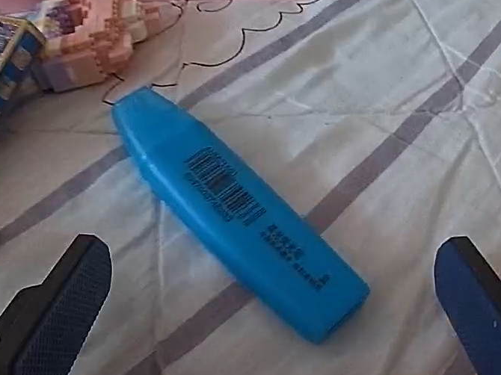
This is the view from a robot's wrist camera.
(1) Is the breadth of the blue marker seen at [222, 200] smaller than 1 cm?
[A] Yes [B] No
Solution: B
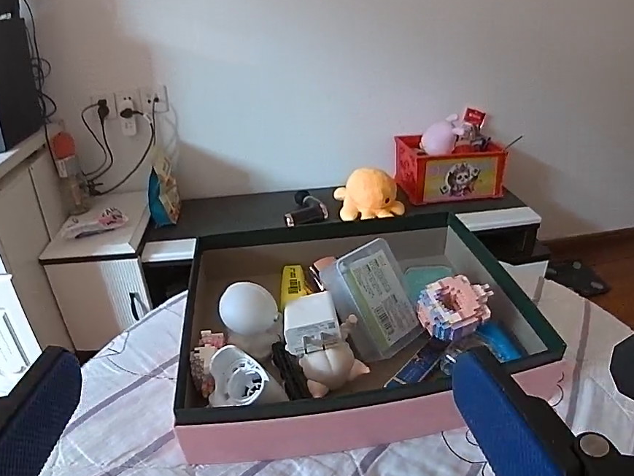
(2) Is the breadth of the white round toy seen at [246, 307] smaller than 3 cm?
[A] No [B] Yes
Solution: A
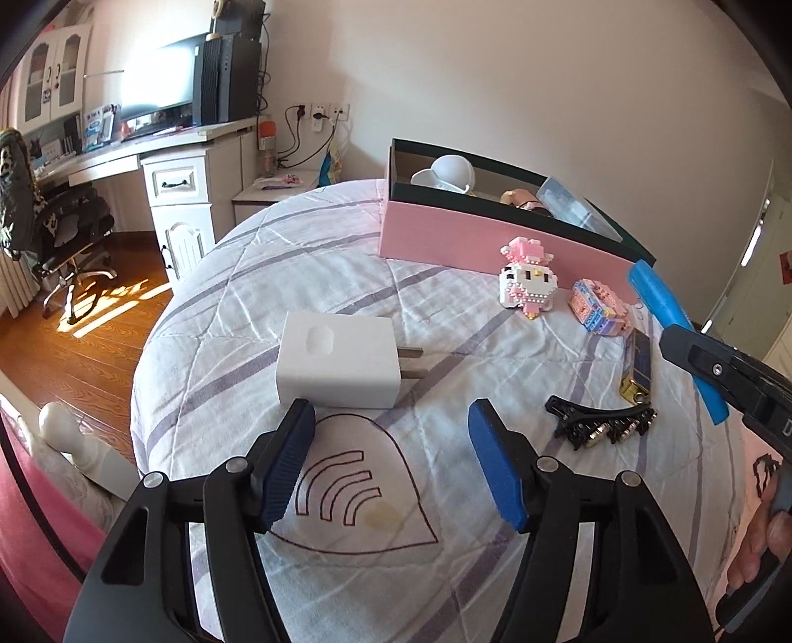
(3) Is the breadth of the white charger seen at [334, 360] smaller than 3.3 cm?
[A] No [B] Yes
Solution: A
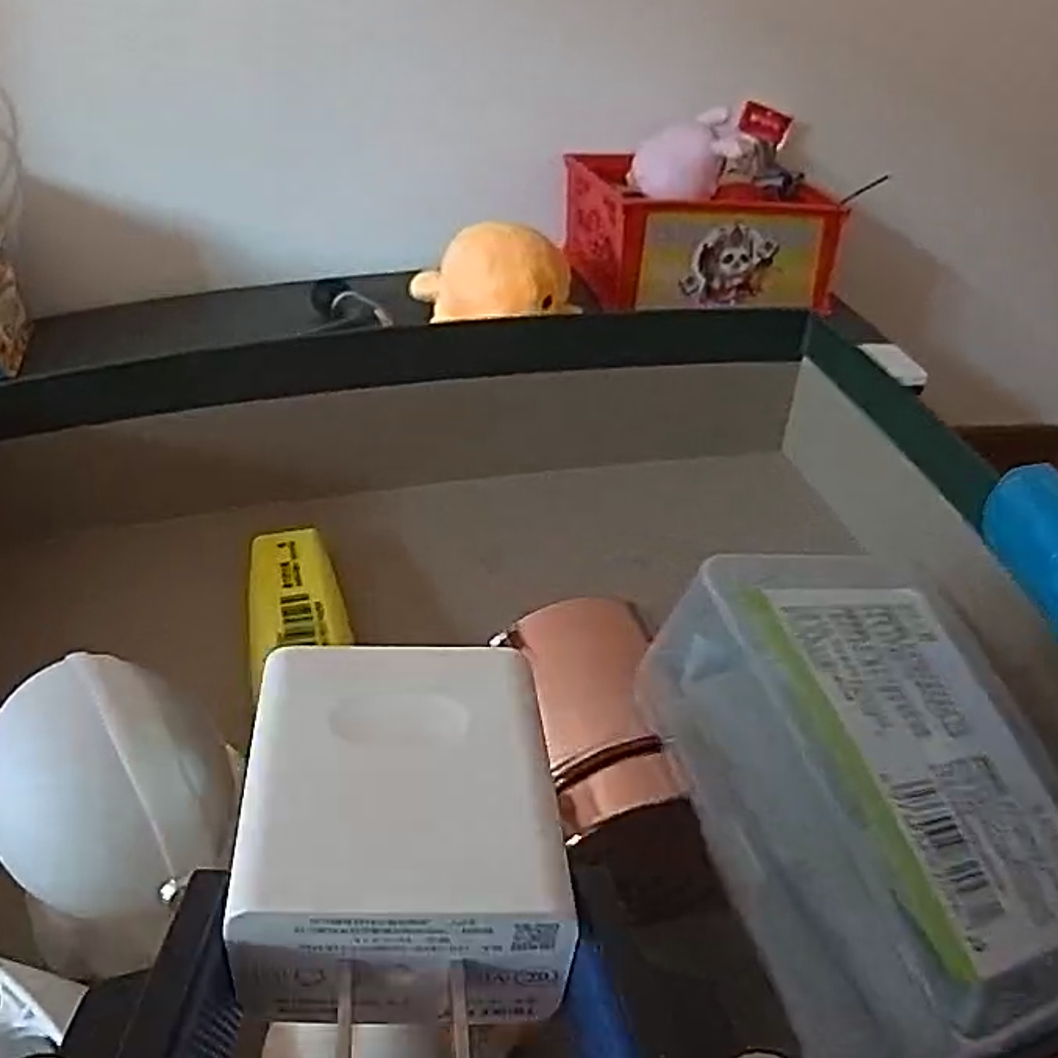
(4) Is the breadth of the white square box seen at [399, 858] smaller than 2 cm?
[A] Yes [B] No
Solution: B
